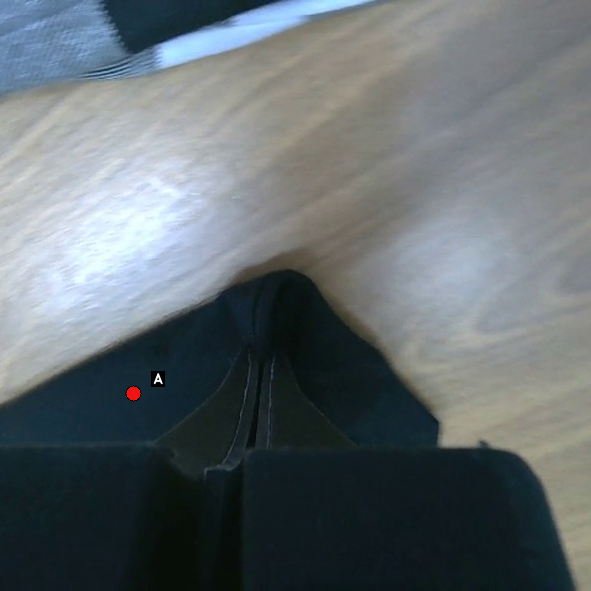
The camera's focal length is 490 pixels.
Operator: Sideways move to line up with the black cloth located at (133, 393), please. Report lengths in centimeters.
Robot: 4.7 centimetres left
